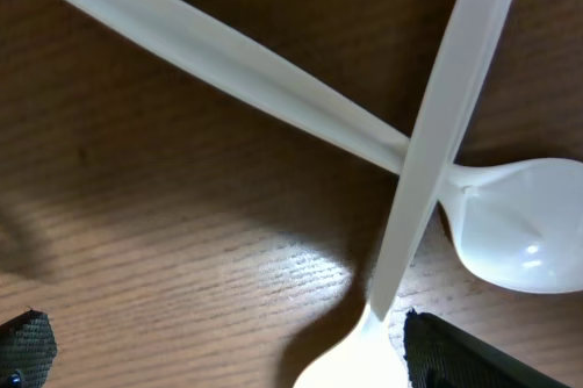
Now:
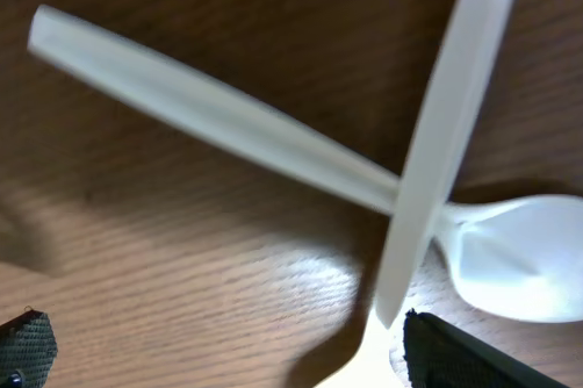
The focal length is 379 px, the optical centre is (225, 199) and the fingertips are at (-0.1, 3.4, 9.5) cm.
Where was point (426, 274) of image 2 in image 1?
[428, 244]
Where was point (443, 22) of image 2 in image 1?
out of view
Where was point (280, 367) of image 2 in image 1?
[275, 344]
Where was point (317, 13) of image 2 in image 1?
out of view
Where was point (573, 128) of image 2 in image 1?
[576, 91]
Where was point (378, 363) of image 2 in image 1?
[376, 338]
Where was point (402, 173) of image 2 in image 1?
[411, 133]
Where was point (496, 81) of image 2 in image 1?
[505, 40]
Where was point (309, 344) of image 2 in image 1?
[306, 319]
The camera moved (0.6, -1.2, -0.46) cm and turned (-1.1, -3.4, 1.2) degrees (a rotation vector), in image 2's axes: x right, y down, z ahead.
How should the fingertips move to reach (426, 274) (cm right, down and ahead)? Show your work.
Match in image 1: (428, 244)
Lens distortion: small
Corrected for the turn = (428, 244) rotated by (1.1, 3.4, -1.2) degrees = (458, 233)
Disparity in y = 233 - 274 = -41 px
Pixels from centre = 233 - 199 = 34 px
Depth = (focal length * move down - pixels from centre * move ahead) / disparity = (379 * (-1.2) - 34 * (-0.46)) / (-41) = (-454.8 - (-15.64)) / (-41) = -439.16 / (-41) = 10.7 cm
Right of the camera = (x - centre x) * depth / focal length = (426 - 225) * 10.7 / 379 = 5.7 cm
Down from the camera = (y - centre y) * depth / focal length = (274 - 199) * 10.7 / 379 = 2.1 cm
From the fingertips = (right, down, depth) - fingertips = (5.7, 2.1, 10.7) - (-0.1, 3.4, 9.5) = (5.8, -1.3, 1.2) cm
Between the fingers? no
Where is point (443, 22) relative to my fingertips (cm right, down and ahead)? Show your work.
Match in image 1: out of view, so can't triangulate
Depth ~ 7.6 cm
Right of the camera = (x - centre x) * depth / focal length = (443 - 225) * 7.6 / 379 = 4.4 cm
Down from the camera = (y - centre y) * depth / focal length = (22 - 199) * 7.6 / 379 = -3.5 cm
From the fingertips = (right, down, depth) - fingertips = (4.4, -3.5, 7.6) - (-0.1, 3.4, 9.5) = (4.5, -6.9, -1.9) cm
Between the fingers? no
